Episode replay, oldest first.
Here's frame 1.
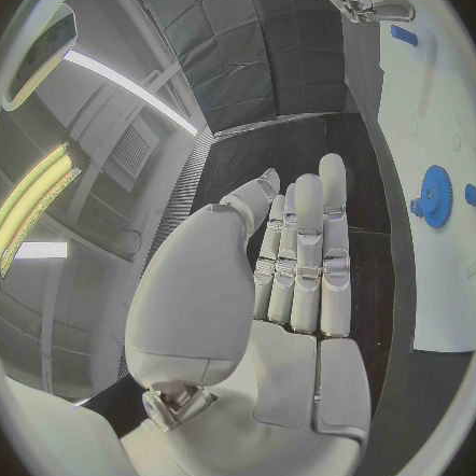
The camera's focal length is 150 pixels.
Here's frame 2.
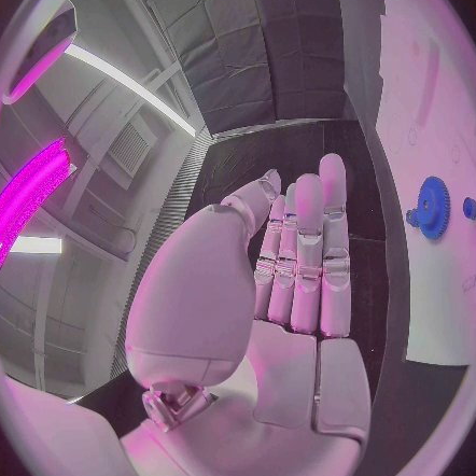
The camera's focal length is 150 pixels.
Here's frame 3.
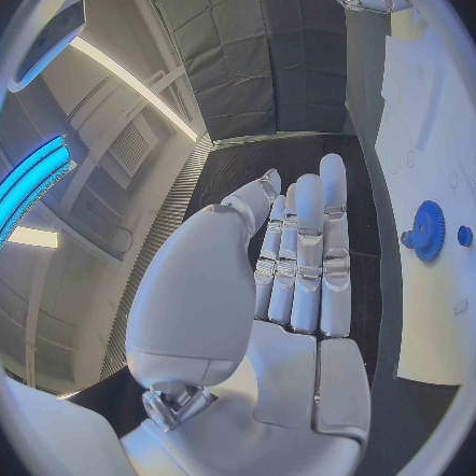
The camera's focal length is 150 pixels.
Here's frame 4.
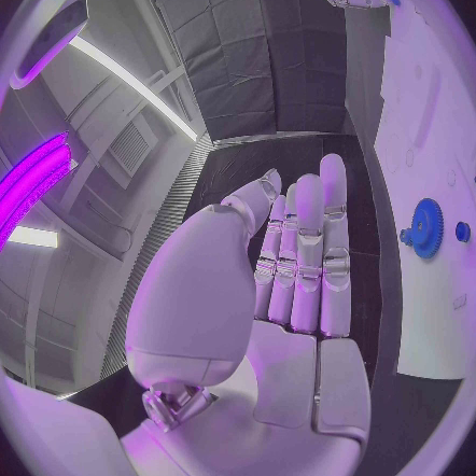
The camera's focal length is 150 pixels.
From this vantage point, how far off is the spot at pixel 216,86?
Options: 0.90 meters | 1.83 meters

0.90 meters

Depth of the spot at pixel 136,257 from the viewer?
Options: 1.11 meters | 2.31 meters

1.11 meters

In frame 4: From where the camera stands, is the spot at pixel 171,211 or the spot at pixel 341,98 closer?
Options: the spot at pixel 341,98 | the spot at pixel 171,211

the spot at pixel 341,98

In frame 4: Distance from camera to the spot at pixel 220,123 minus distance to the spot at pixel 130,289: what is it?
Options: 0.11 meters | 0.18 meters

0.18 meters

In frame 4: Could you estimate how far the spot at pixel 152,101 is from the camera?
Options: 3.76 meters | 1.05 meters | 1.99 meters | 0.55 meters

1.05 meters

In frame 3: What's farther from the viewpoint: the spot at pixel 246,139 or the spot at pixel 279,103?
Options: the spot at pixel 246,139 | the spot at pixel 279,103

the spot at pixel 246,139

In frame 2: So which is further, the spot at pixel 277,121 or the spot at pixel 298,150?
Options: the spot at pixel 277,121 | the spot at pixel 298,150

the spot at pixel 277,121

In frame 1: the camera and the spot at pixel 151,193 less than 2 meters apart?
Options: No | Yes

Yes

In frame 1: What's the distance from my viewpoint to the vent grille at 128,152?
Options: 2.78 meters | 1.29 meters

1.29 meters

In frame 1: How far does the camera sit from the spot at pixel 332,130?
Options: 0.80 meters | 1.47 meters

0.80 meters

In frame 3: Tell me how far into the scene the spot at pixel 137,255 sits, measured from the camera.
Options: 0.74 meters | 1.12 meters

1.12 meters

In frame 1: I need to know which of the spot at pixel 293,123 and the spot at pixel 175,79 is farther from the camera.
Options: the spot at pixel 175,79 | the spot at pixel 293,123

the spot at pixel 175,79

